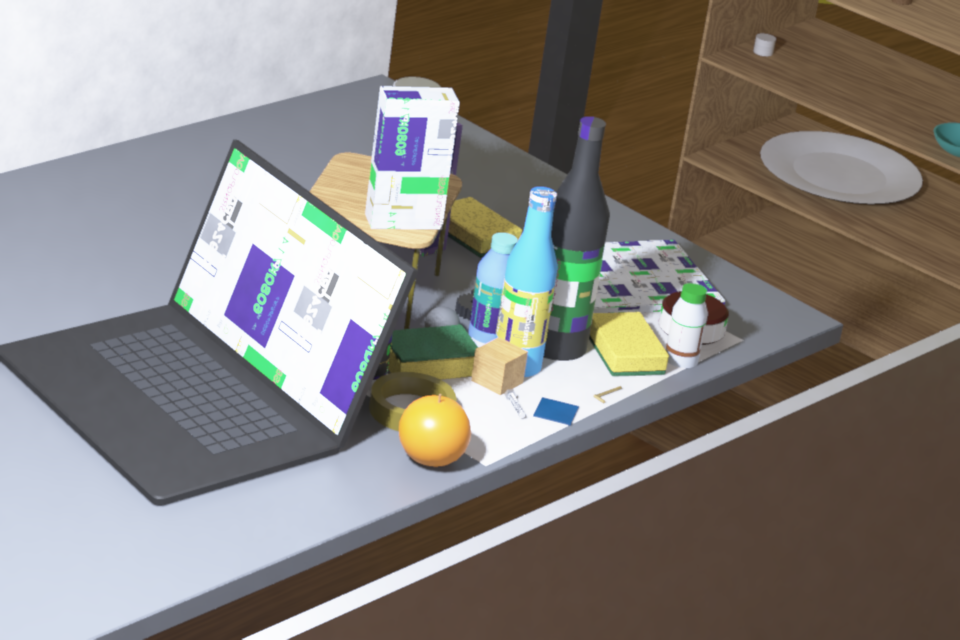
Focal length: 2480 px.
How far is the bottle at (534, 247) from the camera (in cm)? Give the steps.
Actual size ≈ 19.7 cm
Edges: (519, 346), (544, 187)
Apparent size = √((544 - 519)² + (346 - 187)²) = 161 px
Depth = focal length × actual size / apparent size = 2480 × 19.7 / 161 = 303.5 cm
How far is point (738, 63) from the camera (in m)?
3.951
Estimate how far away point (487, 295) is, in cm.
299.1
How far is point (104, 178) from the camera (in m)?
3.281
